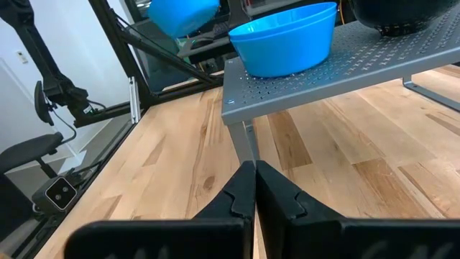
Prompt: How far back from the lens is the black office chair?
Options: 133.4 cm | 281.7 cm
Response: 133.4 cm

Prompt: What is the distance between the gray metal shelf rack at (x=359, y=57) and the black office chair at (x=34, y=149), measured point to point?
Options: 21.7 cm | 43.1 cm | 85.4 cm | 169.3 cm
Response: 169.3 cm

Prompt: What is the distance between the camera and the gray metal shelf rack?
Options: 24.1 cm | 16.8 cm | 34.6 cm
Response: 24.1 cm

